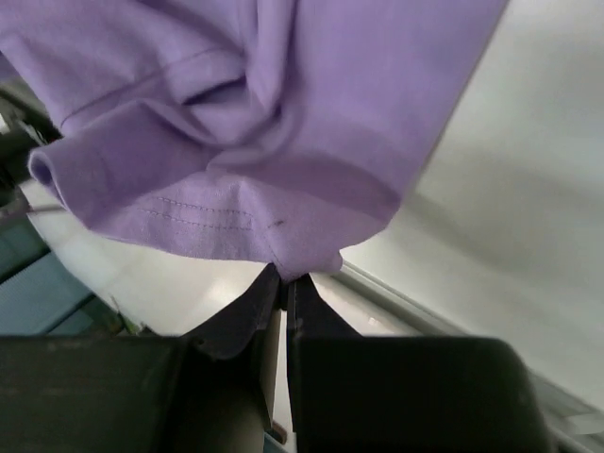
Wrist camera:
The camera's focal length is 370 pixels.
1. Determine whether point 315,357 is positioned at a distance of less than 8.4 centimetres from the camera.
yes
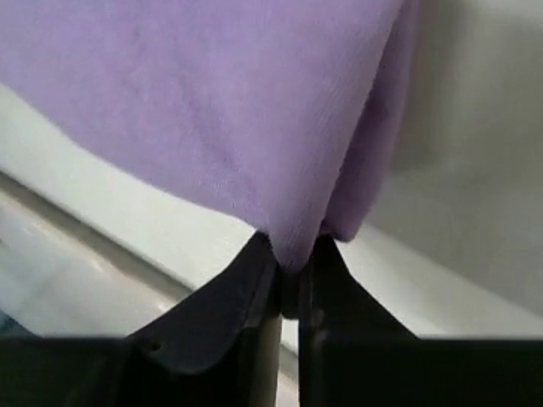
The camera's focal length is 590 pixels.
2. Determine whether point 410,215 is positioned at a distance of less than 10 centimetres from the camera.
no
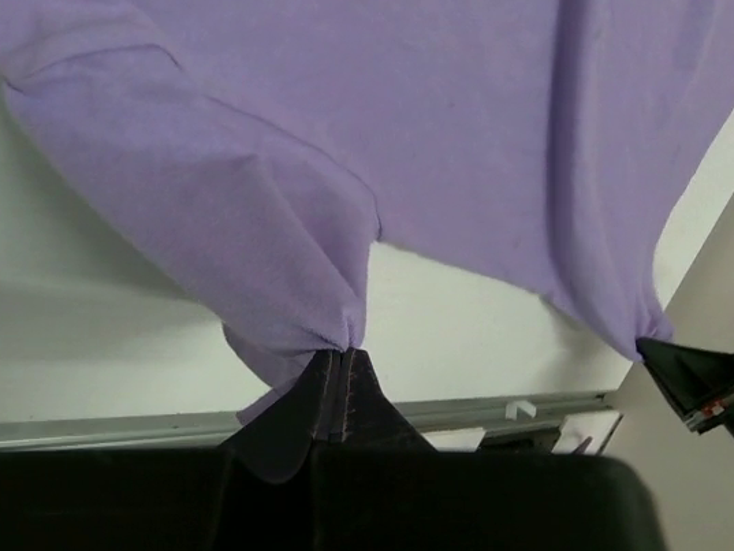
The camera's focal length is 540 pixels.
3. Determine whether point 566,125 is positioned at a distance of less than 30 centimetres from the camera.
no
